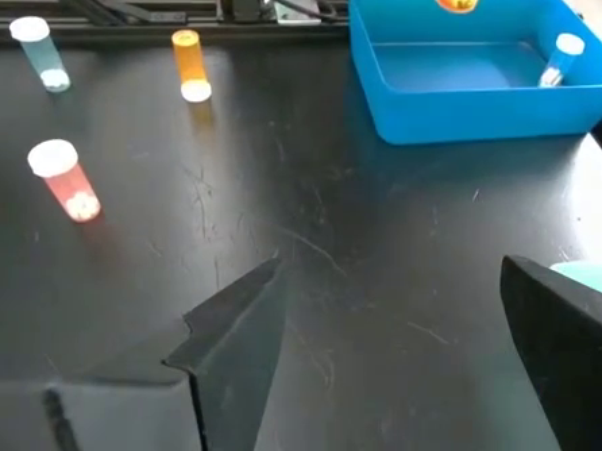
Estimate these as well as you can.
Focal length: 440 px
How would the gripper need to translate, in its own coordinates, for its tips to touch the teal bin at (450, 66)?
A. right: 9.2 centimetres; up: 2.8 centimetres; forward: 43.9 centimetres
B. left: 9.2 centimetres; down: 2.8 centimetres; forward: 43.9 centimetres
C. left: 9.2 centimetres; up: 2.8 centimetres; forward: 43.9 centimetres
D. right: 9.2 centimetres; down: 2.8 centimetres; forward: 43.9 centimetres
A. right: 9.2 centimetres; up: 2.8 centimetres; forward: 43.9 centimetres
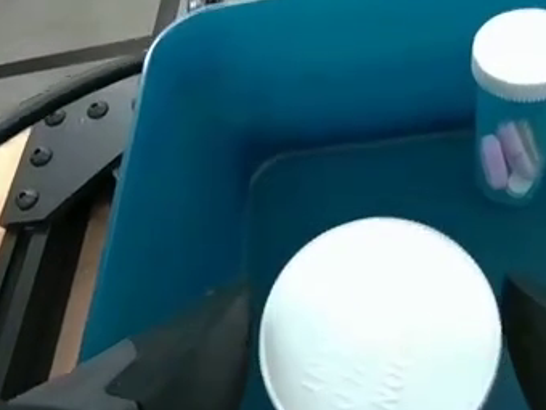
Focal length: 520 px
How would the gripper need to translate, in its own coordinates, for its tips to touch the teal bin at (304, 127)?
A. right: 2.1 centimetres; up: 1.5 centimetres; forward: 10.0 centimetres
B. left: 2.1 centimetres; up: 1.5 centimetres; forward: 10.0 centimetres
B. left: 2.1 centimetres; up: 1.5 centimetres; forward: 10.0 centimetres
